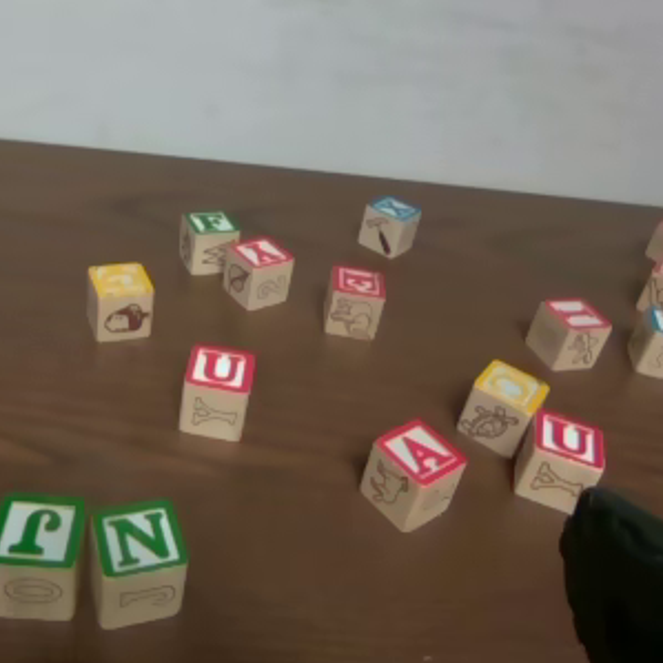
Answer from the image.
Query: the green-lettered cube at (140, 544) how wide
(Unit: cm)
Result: about 3.2 cm
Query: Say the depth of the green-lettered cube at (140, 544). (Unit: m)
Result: about 0.250 m
